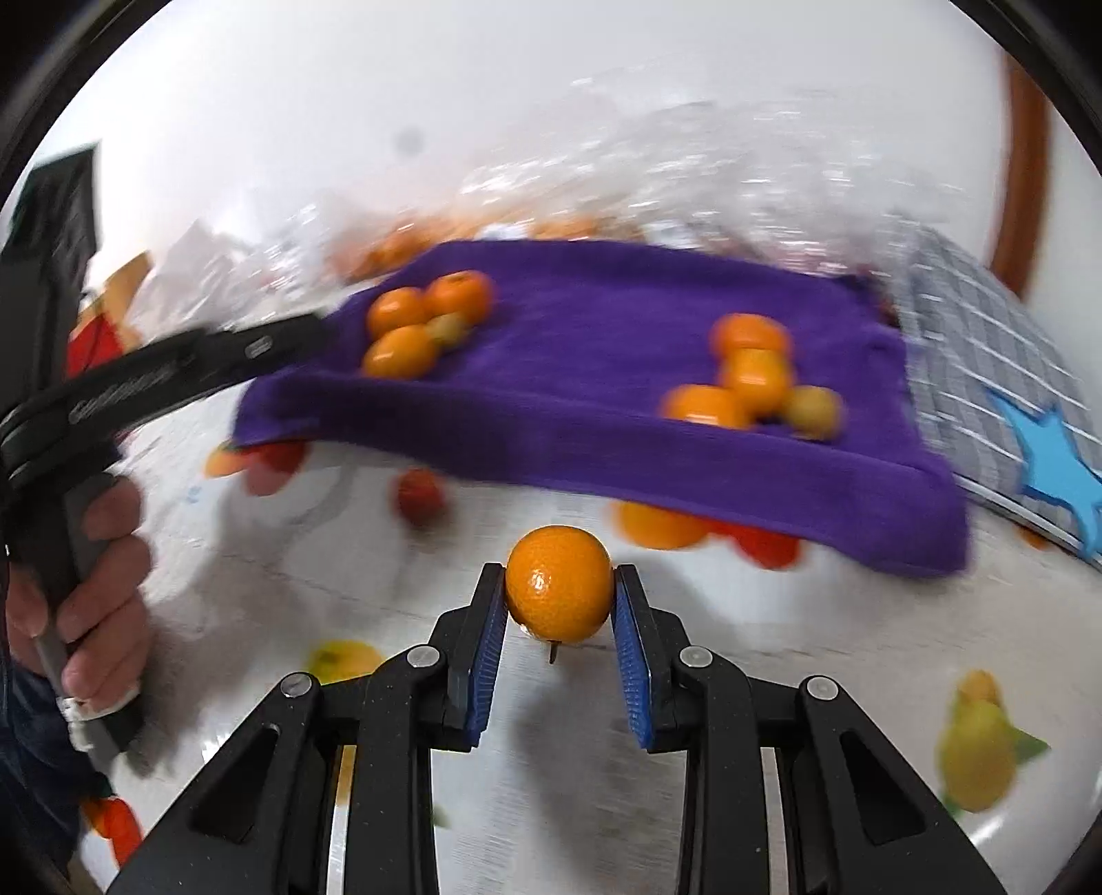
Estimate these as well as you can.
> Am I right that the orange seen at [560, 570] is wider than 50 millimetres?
no
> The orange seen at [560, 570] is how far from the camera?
about 103 millimetres
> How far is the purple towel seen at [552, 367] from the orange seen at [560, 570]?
about 153 millimetres
